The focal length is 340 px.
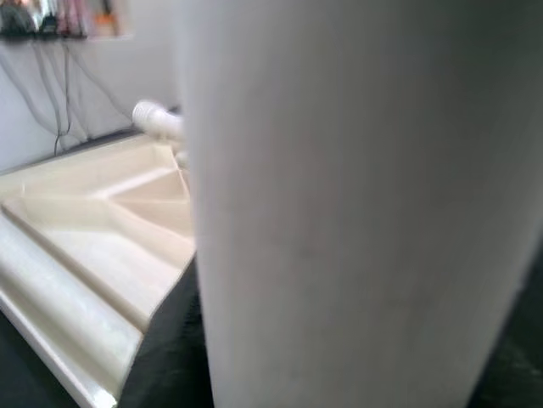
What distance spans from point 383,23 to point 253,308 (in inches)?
1.91

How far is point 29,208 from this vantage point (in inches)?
11.47

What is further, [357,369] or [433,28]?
[357,369]

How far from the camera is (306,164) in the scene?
0.050m

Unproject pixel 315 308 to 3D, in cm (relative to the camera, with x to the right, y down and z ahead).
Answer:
(0.7, 1.7, 5.8)

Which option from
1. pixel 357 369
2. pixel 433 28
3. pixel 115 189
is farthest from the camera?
pixel 115 189

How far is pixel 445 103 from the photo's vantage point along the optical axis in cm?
4.4

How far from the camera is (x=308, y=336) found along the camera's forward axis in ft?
0.198

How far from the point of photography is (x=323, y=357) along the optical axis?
0.062 metres

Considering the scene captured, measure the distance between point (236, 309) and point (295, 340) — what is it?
1.2cm

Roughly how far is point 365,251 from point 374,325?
0.015 metres

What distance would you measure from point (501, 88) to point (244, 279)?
0.156 ft

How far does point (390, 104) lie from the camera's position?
0.045 metres

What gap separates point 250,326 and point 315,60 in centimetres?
4.6

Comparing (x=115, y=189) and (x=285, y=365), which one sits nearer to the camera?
(x=285, y=365)

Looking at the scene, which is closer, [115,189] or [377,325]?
[377,325]

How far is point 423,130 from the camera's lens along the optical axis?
4.5cm

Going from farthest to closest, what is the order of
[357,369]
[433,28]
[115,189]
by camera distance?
[115,189]
[357,369]
[433,28]

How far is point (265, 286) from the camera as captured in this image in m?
0.059

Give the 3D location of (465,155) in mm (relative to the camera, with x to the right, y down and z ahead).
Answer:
(26, -7, 46)

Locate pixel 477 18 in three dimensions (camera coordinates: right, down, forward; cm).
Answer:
(2.5, -2.3, 4.2)

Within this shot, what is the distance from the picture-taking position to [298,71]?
0.153ft

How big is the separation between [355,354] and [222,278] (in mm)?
27
